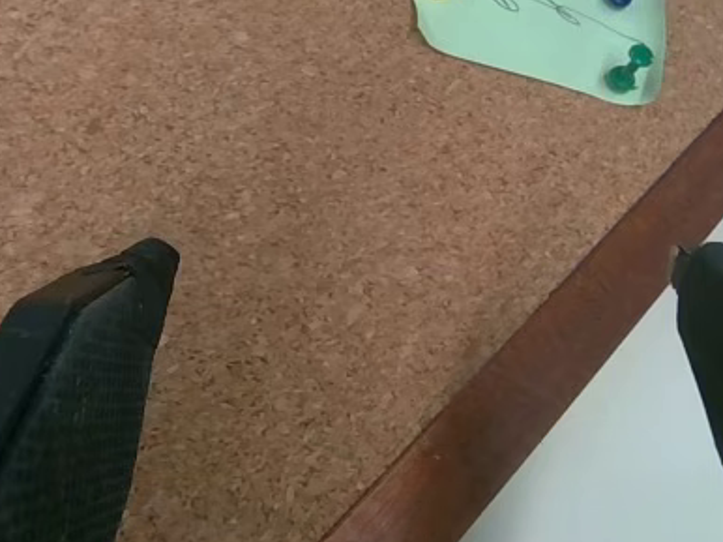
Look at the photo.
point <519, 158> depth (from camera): 17.4cm
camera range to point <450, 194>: 16.6cm
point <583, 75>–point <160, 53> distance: 10.7cm
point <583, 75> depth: 18.9cm
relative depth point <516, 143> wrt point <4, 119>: 2.6cm
